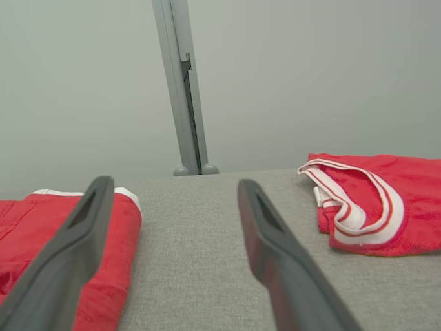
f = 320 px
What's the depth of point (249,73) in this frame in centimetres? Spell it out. sixty-eight centimetres
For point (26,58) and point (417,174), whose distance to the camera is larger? point (26,58)
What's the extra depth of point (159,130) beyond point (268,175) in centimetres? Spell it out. twenty-nine centimetres
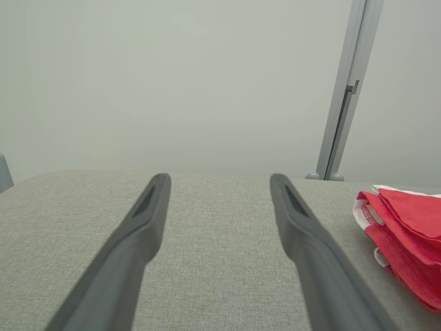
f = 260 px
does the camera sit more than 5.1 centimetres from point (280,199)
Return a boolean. true
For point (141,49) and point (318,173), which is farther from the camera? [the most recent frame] point (318,173)
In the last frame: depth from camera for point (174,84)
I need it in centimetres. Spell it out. sixty-nine centimetres
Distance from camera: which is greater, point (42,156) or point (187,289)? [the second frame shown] point (42,156)
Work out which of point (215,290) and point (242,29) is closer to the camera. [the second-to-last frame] point (215,290)
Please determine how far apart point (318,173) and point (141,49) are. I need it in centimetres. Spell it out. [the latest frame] sixty centimetres
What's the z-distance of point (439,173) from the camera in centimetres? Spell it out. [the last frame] seventy-four centimetres
